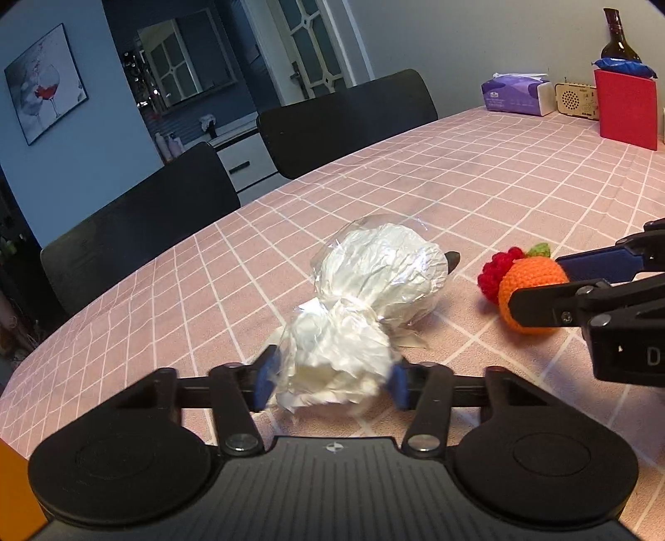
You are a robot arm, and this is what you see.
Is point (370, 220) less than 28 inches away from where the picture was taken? Yes.
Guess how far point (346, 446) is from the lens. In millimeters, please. Approx. 60 millimeters.
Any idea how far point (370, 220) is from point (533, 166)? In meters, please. Approx. 0.223 meters.
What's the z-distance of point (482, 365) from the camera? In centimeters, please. Approx. 14.5 centimeters.
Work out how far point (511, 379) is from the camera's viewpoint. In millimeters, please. Approx. 81 millimeters.
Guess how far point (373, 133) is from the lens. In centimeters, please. Approx. 60.2 centimeters.
